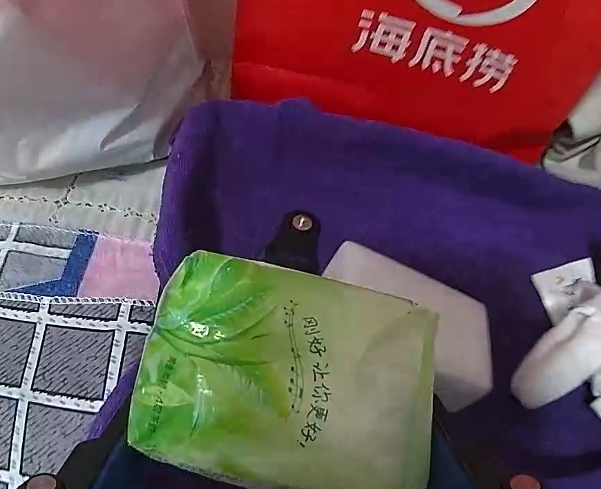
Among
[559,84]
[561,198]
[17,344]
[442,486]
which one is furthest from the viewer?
[561,198]

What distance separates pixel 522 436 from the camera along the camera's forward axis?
0.618 ft

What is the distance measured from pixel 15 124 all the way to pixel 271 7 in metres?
0.145

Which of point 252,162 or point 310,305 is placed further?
point 252,162

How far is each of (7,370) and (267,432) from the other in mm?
148

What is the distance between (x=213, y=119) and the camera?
0.734 feet

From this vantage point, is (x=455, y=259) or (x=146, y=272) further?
(x=455, y=259)

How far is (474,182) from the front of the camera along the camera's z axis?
26.7cm

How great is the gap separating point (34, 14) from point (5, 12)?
0.013 m

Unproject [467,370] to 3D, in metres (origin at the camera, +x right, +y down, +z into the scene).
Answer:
(0.072, 0.052, 0.167)

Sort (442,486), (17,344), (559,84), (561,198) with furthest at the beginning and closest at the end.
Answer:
(561,198) → (559,84) → (17,344) → (442,486)

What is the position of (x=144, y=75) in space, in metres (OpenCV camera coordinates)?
(-0.080, -0.091, 0.200)

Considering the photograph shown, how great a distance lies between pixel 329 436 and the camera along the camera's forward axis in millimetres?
87

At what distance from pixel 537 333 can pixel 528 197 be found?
0.327 ft

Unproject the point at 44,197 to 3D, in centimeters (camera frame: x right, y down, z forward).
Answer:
(-14.7, -3.1, 21.3)

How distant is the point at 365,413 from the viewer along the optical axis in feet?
0.294

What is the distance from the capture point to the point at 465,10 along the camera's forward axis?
0.193m

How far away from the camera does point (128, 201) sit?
8.87 inches

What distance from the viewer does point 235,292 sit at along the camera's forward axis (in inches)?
4.07

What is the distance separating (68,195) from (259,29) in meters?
0.143

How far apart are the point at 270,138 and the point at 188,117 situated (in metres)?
0.047

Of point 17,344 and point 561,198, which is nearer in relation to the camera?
point 17,344

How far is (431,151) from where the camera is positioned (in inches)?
9.97
